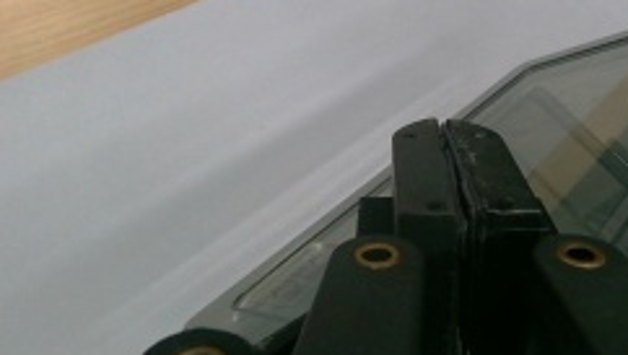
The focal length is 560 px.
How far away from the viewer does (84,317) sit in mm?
212

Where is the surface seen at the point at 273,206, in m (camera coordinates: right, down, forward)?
(-0.016, 0.012, 0.247)

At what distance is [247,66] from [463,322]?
220mm

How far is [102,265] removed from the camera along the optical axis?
22.1 cm

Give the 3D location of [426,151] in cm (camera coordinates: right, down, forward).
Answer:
(2.0, -0.5, 9.9)

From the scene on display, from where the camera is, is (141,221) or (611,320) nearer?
(611,320)

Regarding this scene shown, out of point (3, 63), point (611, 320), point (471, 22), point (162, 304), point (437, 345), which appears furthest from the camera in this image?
point (471, 22)

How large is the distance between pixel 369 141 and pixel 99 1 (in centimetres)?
16.0

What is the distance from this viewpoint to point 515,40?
0.34 metres

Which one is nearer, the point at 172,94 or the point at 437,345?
the point at 437,345

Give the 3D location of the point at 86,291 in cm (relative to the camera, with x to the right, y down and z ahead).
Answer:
(-8.1, 4.1, 21.6)

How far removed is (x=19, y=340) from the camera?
20.4 centimetres

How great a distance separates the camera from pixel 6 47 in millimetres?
279

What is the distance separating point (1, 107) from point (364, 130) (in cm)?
15.5

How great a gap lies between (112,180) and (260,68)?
88 millimetres

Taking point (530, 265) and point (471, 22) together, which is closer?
point (530, 265)

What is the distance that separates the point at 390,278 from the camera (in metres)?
0.07

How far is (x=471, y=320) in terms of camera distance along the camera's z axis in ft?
0.26

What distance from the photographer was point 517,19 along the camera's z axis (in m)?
0.34

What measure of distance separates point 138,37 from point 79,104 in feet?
0.15

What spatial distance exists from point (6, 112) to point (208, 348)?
216 millimetres

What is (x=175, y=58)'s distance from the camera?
27.3 cm

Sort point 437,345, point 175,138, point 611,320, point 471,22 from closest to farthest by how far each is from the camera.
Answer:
point 611,320, point 437,345, point 175,138, point 471,22
